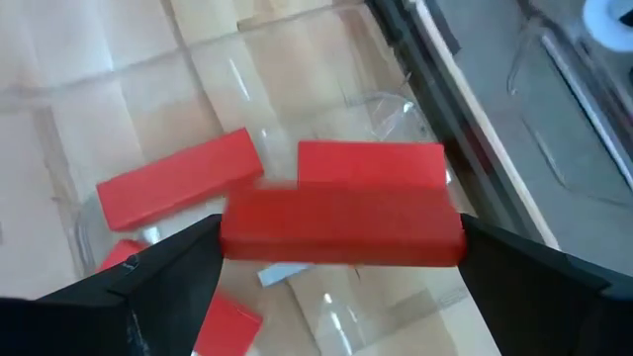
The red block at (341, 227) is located 1.6 cm from the end effector's fingertips.
